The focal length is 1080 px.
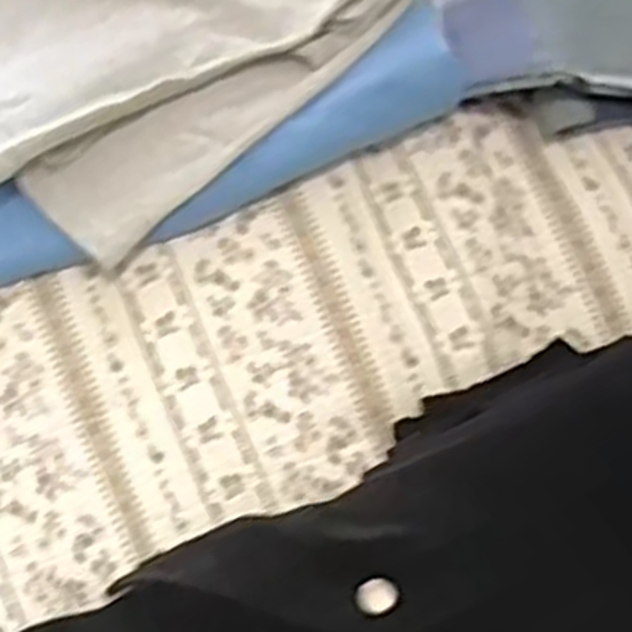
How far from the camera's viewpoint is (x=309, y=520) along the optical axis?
0.525 metres

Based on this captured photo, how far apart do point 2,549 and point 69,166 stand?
0.213 metres

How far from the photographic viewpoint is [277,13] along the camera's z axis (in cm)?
63.8

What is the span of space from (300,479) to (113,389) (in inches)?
4.46

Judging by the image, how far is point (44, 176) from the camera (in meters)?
0.595

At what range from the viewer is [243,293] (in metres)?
0.608

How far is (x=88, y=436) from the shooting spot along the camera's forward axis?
570 millimetres

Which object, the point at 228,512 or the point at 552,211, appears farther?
the point at 552,211

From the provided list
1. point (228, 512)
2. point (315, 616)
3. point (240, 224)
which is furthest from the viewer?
point (240, 224)

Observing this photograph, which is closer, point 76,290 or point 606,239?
point 76,290

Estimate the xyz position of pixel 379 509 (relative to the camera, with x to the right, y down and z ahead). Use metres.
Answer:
(0.030, 0.094, 0.520)

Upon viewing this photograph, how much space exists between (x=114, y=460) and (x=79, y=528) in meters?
0.042

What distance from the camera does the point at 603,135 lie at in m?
0.699

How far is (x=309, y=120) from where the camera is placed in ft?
2.080

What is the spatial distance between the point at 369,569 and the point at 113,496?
0.469 feet

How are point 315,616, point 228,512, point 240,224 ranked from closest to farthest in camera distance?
point 315,616, point 228,512, point 240,224

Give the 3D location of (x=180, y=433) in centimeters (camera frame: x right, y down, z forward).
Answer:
(-7.3, 6.4, 57.8)

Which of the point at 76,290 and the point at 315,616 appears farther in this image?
the point at 76,290

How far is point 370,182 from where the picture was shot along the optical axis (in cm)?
65.1

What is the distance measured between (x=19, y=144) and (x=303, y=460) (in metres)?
0.226

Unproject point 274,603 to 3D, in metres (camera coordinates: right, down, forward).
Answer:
(-0.019, 0.139, 0.509)

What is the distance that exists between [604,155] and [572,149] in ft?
0.061

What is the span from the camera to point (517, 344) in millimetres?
639
